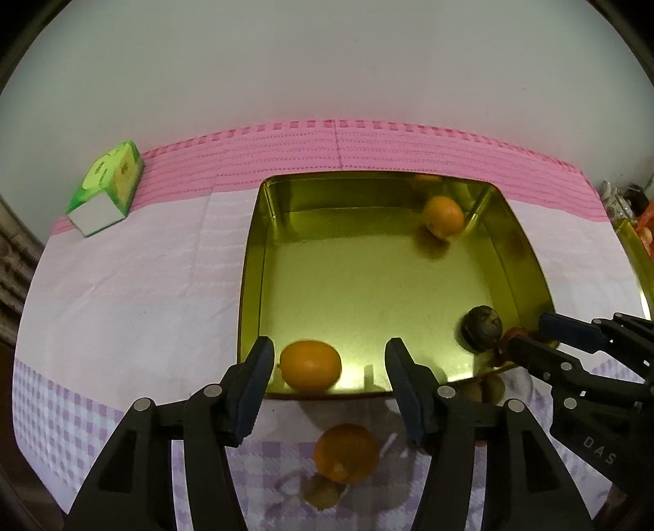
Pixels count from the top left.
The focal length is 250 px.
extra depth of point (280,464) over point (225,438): 77 mm
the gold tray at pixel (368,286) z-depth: 207 mm
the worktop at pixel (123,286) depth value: 207 mm
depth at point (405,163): 291 mm
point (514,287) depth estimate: 196 mm
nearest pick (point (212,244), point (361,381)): Point (361,381)
